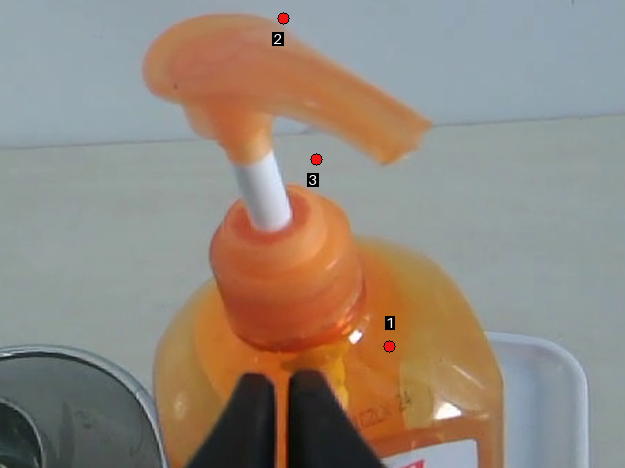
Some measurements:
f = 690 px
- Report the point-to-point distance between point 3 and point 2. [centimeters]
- 12.7 centimetres.
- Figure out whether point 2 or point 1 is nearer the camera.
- Point 1.
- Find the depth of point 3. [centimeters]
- 63.6 centimetres.
